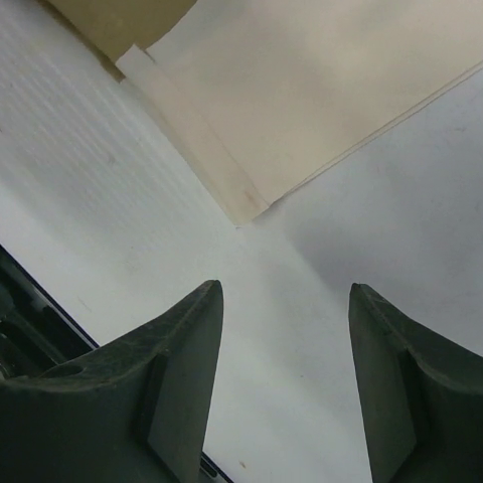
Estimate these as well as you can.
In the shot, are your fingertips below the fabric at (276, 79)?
Yes.
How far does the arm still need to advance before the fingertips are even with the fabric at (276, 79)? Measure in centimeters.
6.5 centimeters.
